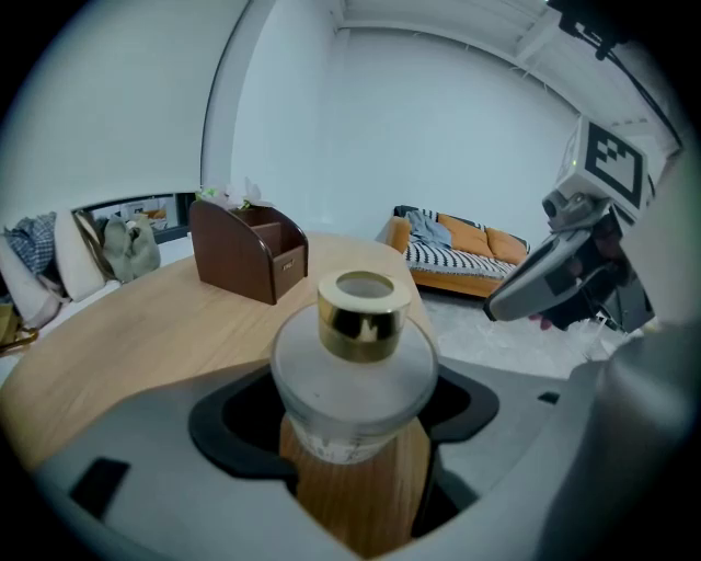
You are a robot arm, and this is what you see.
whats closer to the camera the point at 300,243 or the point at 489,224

point at 300,243

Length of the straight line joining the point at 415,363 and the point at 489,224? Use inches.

79.1

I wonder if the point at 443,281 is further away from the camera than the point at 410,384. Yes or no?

yes

